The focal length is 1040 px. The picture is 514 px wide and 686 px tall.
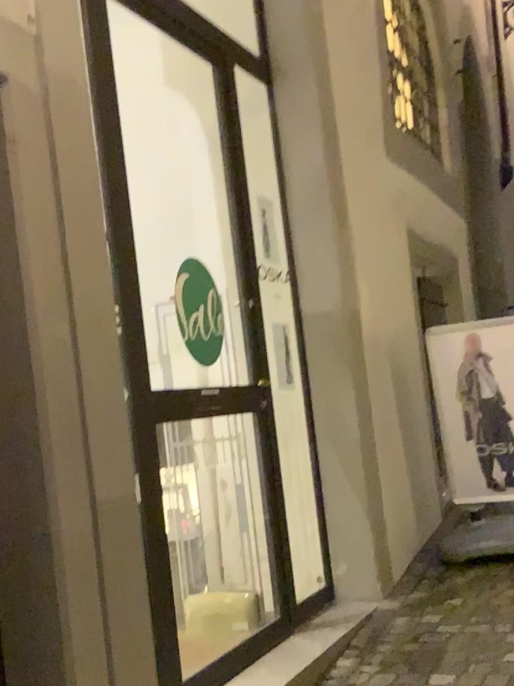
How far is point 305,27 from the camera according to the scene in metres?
4.78

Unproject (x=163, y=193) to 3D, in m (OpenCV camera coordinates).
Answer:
(-0.41, -0.66, 4.61)

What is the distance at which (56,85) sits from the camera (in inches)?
102

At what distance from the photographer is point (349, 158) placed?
497cm

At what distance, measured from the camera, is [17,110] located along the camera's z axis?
2476 mm

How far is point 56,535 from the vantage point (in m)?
2.37

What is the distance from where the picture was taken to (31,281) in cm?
242

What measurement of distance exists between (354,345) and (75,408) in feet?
7.80

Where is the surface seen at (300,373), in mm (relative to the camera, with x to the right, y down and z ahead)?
(193, 137, 4556)

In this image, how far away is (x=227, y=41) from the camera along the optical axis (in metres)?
4.15

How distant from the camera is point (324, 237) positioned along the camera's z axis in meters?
4.75

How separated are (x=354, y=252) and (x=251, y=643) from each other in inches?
72.7

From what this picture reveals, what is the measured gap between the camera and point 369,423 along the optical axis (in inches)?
185

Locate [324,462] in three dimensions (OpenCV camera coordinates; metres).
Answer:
(0.30, 0.52, 4.52)
